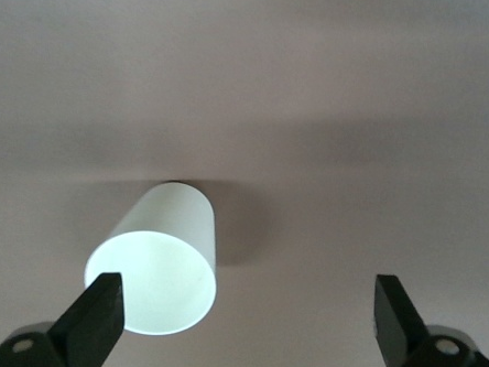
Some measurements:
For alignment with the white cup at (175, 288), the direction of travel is left.
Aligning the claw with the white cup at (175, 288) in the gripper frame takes 5.2 centimetres left and 4.1 centimetres down.
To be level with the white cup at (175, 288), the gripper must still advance 9.6 centimetres.
